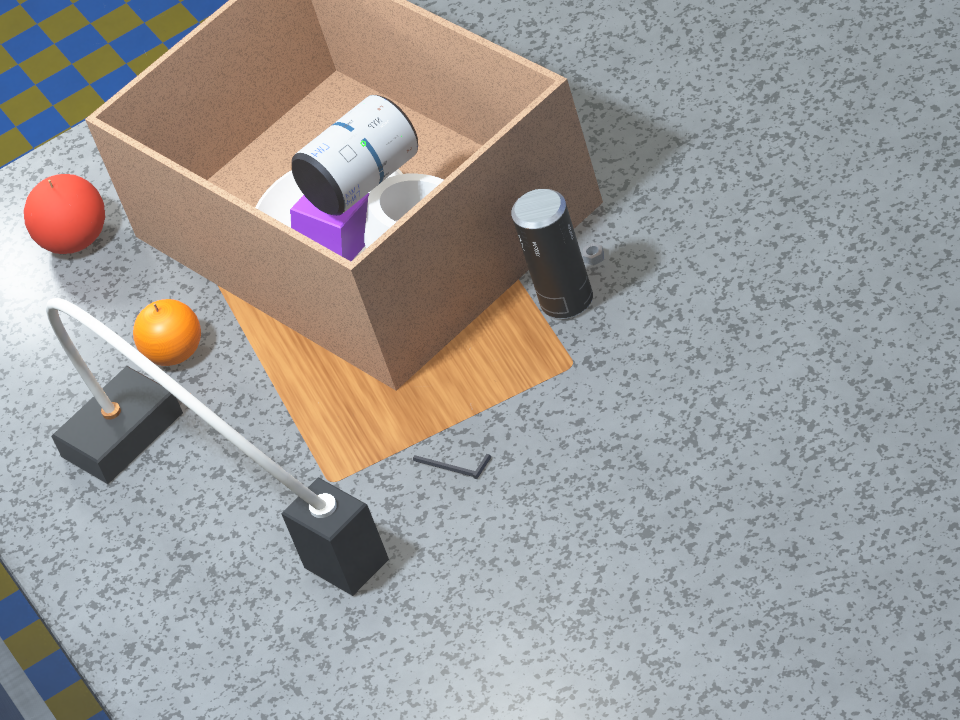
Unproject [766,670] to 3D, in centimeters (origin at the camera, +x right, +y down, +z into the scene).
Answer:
(24.9, 27.0, 293.1)

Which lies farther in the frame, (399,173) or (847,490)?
(399,173)

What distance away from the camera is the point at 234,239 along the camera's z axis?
10.863 feet

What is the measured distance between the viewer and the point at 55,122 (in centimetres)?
467.7

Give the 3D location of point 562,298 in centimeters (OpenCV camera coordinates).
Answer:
(8.0, -5.9, 325.5)

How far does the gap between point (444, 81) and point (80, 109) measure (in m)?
1.350

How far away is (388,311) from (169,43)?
5.302ft

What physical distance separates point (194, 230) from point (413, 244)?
285mm

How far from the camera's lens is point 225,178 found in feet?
11.594

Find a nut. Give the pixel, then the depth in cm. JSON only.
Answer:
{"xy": [592, 250], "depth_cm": 333.1}

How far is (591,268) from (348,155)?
0.268 m

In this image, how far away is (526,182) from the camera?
328.0cm

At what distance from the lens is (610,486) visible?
3.119 m

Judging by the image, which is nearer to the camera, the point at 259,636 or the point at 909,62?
the point at 259,636

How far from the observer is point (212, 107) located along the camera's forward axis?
3.500m

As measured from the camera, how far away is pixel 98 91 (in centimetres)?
470.2

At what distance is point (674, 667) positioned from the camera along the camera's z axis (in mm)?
2957
